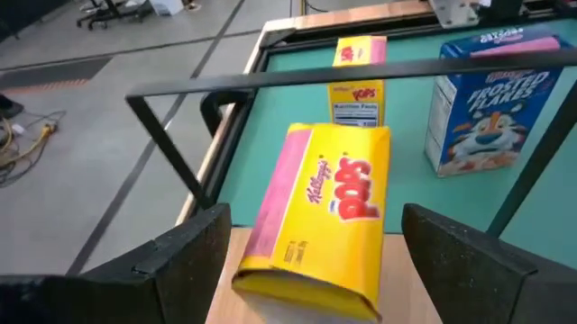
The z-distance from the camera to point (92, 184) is 1.7 meters.
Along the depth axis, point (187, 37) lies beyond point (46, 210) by 1.3 meters.
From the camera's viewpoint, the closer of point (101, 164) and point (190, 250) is point (190, 250).
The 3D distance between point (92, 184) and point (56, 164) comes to 0.5 meters.
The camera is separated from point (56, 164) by 1.9 meters.
